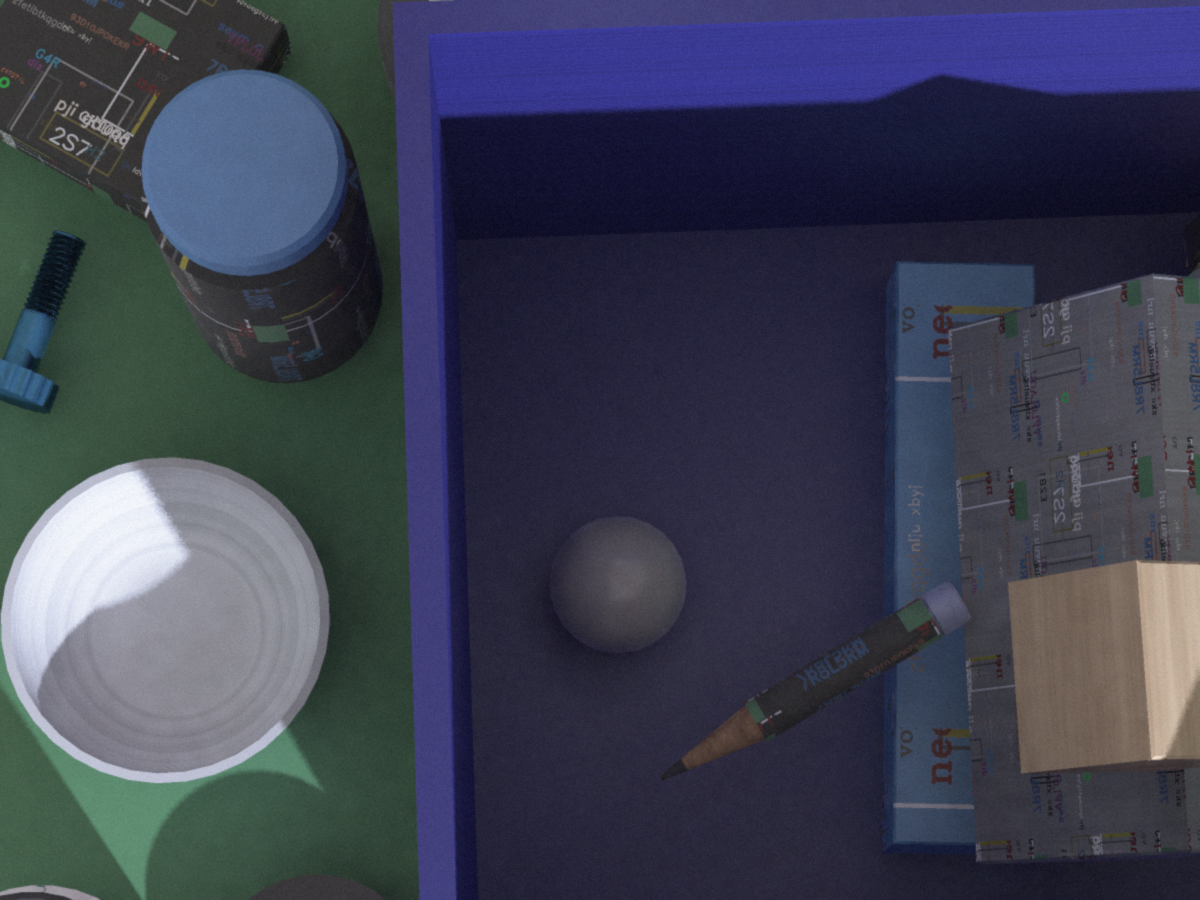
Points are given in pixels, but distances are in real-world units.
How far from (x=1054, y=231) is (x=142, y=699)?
33.2 cm

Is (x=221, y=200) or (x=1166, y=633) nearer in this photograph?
(x=1166, y=633)

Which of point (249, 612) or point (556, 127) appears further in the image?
point (249, 612)

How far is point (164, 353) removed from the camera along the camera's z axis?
111.3 centimetres

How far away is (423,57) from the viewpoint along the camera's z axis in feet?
2.966

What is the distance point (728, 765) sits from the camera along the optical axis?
3.563ft

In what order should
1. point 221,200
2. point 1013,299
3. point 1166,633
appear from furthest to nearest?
point 1013,299
point 221,200
point 1166,633

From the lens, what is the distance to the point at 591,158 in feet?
3.376

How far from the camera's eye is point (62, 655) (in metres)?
1.084

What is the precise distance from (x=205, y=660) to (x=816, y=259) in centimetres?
23.7

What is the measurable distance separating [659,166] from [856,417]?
120 mm

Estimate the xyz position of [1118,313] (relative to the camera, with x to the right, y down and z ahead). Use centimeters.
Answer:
(14.8, -3.9, 97.5)

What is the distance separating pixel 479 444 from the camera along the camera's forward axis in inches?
43.51

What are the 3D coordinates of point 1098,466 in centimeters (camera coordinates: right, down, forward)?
(14.3, 0.5, 97.9)

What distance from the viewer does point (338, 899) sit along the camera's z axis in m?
1.061

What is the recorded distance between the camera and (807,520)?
1101 millimetres

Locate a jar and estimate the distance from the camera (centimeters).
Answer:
[263,224], 96.4 centimeters

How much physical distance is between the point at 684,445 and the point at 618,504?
0.029m

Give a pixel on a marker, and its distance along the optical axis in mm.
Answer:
[833, 675], 1016 mm
